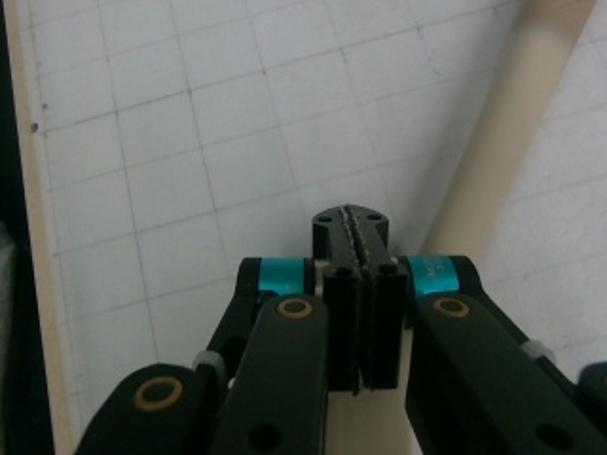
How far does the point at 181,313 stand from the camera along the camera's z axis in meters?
0.113

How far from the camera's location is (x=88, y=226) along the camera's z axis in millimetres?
120

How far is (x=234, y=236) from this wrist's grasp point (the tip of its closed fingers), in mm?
29

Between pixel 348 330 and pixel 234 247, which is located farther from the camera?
pixel 234 247

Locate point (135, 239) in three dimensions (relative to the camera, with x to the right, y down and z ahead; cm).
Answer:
(-4.8, 0.4, 11.8)

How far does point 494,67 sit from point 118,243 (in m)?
0.119

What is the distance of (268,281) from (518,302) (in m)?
0.069

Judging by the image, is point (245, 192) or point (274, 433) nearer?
point (274, 433)

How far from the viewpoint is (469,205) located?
11.1 cm

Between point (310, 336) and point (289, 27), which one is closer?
point (310, 336)

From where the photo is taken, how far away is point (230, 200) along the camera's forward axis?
0.118 metres

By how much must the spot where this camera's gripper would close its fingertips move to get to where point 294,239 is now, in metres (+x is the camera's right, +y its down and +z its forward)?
(-0.011, -0.003, 0.002)

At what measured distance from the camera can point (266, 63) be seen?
4.92 inches

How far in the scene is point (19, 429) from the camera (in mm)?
225

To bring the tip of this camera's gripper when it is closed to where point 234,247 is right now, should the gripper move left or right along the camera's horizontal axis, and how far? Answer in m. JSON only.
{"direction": "left", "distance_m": 0.028}

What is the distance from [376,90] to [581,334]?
3.36 inches

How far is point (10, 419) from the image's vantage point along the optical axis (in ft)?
0.739

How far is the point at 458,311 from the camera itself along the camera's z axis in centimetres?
6.8

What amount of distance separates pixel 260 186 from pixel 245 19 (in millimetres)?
55

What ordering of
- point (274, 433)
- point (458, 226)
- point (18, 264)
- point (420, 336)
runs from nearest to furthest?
1. point (274, 433)
2. point (420, 336)
3. point (458, 226)
4. point (18, 264)

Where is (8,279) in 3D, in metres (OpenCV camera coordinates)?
(-0.174, 0.031, 0.241)

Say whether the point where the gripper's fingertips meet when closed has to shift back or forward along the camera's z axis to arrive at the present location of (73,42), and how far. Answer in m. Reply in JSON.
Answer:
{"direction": "forward", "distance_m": 0.019}

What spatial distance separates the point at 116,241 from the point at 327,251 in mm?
65

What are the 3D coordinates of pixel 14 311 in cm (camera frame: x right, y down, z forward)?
(-16.8, 4.9, 23.7)

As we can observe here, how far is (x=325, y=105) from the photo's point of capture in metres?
0.121

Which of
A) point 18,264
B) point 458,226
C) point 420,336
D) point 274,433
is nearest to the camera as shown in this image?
point 274,433

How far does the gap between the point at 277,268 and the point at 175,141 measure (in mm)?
61
